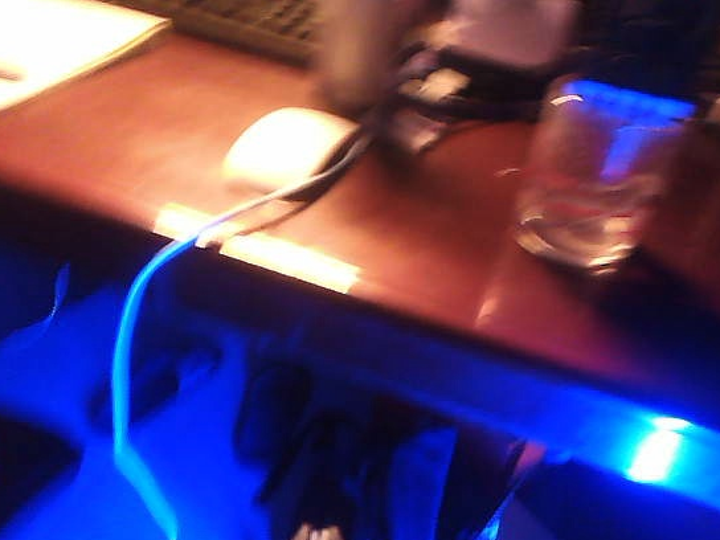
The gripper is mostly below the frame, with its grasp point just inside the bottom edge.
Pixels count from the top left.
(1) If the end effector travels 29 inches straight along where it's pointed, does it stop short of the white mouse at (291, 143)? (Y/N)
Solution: N
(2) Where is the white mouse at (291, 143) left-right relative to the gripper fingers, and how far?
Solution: left 5.4 centimetres
